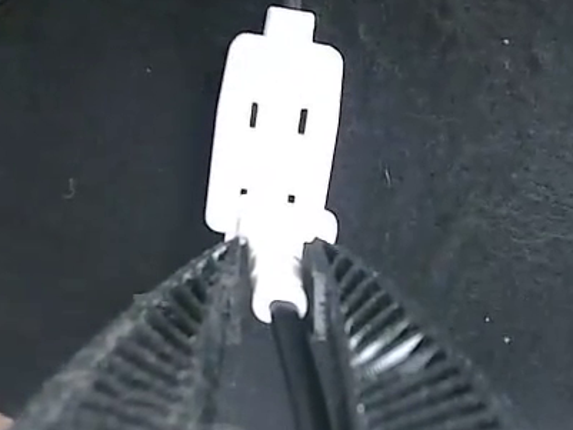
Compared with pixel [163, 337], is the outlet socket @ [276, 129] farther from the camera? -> Yes
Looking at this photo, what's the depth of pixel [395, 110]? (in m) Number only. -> 0.173
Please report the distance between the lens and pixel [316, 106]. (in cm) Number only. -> 14.8
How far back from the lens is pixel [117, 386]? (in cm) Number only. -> 9.2
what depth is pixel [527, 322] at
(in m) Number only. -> 0.195
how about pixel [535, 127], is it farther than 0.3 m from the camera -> No
